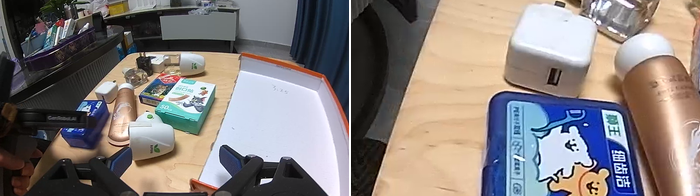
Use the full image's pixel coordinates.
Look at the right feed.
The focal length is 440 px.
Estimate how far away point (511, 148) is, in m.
0.147
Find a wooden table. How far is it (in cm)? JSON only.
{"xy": [443, 73], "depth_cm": 22.4}
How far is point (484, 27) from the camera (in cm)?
25.4
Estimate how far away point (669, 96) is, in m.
0.191
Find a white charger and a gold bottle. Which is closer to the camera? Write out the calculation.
White charger: at (551, 52), depth ≈ 20.0 cm
Gold bottle: at (683, 137), depth ≈ 17.9 cm
Compare the depths: 17.9 < 20.0
Closer to the camera: gold bottle
